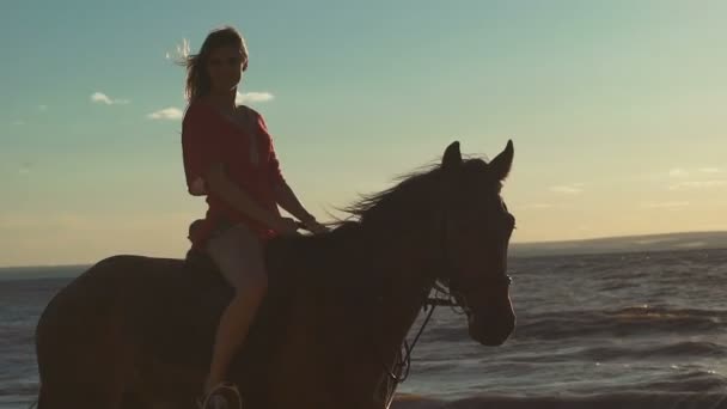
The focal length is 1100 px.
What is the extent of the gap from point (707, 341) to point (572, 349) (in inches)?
111

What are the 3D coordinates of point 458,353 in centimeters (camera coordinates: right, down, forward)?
(208, 326, 2405)

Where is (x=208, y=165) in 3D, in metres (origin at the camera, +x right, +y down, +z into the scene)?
(-0.81, -0.20, 5.75)

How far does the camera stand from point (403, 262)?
5414 mm

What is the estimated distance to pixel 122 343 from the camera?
5.80 metres

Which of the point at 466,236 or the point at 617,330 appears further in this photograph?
the point at 617,330

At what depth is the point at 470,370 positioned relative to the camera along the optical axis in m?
20.8

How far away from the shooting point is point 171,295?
577 centimetres

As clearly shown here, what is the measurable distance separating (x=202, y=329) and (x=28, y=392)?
15294mm

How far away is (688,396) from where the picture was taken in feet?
45.9

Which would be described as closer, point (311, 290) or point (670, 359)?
point (311, 290)

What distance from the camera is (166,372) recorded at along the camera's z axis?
5656 mm

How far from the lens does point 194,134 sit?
582cm

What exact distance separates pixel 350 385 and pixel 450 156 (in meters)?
1.21

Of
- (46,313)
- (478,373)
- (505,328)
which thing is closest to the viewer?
(505,328)

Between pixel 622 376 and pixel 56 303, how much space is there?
13923 mm

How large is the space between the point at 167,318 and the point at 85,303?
0.53m

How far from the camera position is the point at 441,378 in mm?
19969

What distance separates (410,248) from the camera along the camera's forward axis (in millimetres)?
5398

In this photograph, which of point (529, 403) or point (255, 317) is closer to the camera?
point (255, 317)

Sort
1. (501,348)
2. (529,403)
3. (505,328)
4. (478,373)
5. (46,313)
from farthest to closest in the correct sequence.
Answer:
(501,348), (478,373), (529,403), (46,313), (505,328)

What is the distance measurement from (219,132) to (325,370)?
4.62 feet

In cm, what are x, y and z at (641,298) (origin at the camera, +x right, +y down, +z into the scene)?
(1047, 353, 4131)
